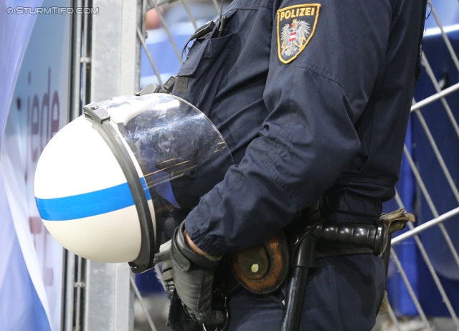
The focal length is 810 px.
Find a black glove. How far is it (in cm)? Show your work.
Pixel: (193, 281)
Edges: (176, 229), (209, 325)
Apparent span = √((209 − 176)² + (325 − 229)²) = 102 px
True span ≈ 16.9 cm
Distance = focal length × true span / apparent span = 810 × 16.9 / 102 = 134.2 cm
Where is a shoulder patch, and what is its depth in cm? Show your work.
Pixel: (295, 29)
Edges: (282, 61), (307, 3)
Apparent span = √((307 − 282)² + (61 − 3)²) = 63 px
True span ≈ 9.8 cm
Distance = focal length × true span / apparent span = 810 × 9.8 / 63 = 126.0 cm
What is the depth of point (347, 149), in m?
1.22
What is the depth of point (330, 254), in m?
1.37
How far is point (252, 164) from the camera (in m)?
1.25
